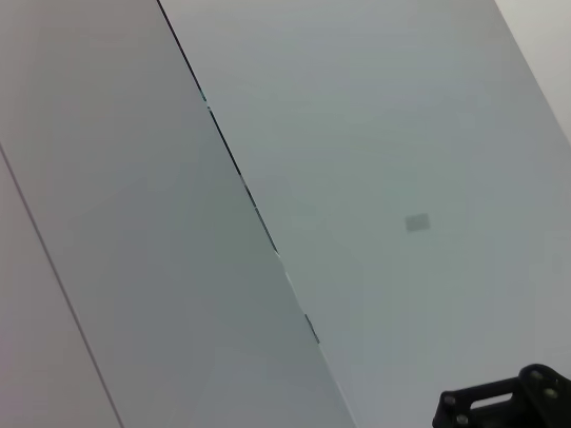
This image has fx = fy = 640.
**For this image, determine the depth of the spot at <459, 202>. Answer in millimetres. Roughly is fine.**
810

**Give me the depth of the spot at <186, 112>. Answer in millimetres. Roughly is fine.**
846

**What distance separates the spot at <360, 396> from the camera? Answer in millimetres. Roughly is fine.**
872

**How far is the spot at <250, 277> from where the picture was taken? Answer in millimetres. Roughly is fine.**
811

